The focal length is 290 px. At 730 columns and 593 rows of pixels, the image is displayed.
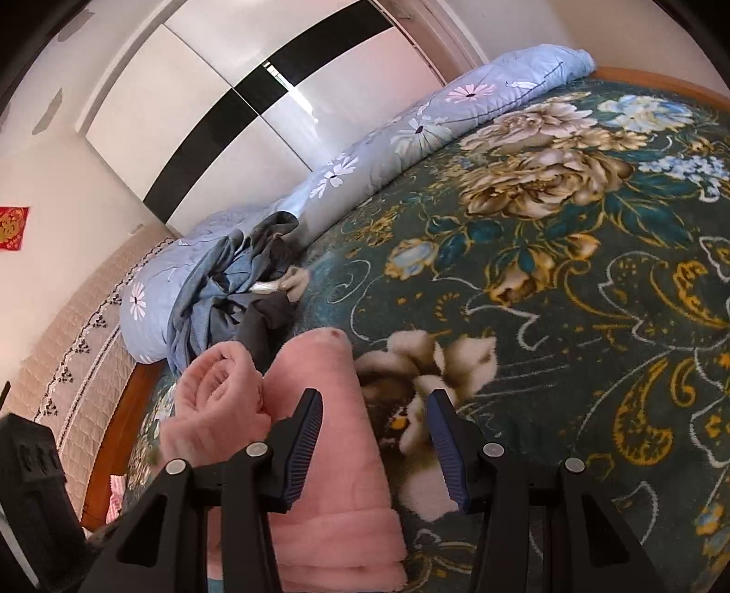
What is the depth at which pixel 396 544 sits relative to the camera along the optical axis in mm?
106

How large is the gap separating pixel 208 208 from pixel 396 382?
6.363 ft

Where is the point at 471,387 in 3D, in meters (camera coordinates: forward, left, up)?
(0.172, -0.070, -0.059)

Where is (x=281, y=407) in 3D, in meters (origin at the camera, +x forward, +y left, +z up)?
(0.198, 0.064, -0.083)

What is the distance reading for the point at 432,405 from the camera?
105 mm

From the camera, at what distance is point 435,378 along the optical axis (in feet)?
0.640

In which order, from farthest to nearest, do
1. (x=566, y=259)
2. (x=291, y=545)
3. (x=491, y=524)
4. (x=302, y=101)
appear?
(x=302, y=101) → (x=566, y=259) → (x=291, y=545) → (x=491, y=524)

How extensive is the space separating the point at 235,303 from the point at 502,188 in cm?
44.8

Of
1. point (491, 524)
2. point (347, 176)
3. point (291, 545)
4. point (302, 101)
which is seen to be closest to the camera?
point (491, 524)

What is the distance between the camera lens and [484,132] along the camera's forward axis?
0.476 metres

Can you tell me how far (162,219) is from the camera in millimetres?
1641

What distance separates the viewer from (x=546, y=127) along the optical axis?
33.7 centimetres

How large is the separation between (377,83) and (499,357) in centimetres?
178.2

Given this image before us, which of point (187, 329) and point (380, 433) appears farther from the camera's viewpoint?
point (187, 329)

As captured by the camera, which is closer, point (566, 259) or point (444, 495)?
point (444, 495)

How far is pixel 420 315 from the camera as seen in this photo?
252mm

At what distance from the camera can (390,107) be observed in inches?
57.41

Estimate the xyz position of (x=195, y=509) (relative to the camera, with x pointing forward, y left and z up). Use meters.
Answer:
(0.051, 0.048, -0.057)

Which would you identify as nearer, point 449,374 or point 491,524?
point 491,524

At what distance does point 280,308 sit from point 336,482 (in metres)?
0.279

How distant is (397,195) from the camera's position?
0.503m

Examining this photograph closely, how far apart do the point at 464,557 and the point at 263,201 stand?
1.935m

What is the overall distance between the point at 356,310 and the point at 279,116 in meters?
1.652
